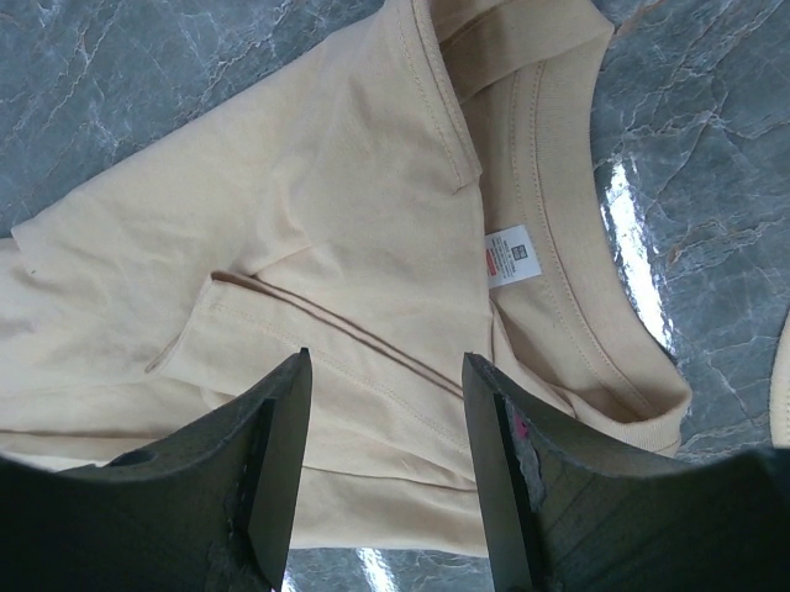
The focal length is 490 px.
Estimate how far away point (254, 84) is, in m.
0.227
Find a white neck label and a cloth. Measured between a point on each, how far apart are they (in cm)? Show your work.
White neck label: at (512, 255), depth ≈ 21.6 cm
Cloth: at (359, 284), depth ≈ 22.6 cm
Difference across the image ≈ 7.0 cm
Depth difference = 22.6 − 21.6 = 1.0 cm
Total distance = √(difference across the image² + depth difference²) = √(7.0² + 1.0²) = 7.1 cm
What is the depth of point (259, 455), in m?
0.090
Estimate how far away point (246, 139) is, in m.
0.233
